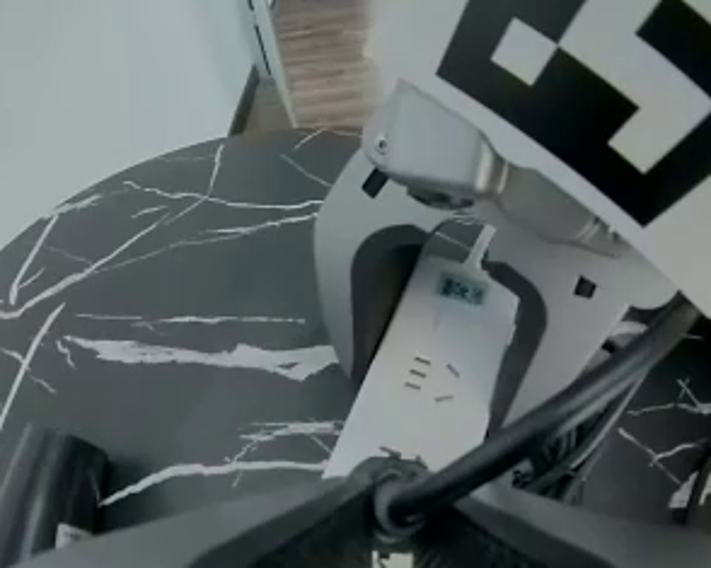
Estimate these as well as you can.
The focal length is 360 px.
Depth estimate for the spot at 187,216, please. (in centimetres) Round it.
Measured from the camera, the spot at 187,216 is 27 centimetres away.
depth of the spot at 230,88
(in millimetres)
Seen from the camera, the spot at 230,88 lies at a depth of 1426 millimetres.
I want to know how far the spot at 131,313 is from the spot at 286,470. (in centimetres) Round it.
From the spot at 131,313 to the spot at 286,470 it is 15 centimetres.
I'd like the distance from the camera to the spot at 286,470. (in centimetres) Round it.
From the lens, the spot at 286,470 is about 16 centimetres away.
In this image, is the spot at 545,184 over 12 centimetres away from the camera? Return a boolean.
False
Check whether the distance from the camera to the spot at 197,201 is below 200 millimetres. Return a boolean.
False
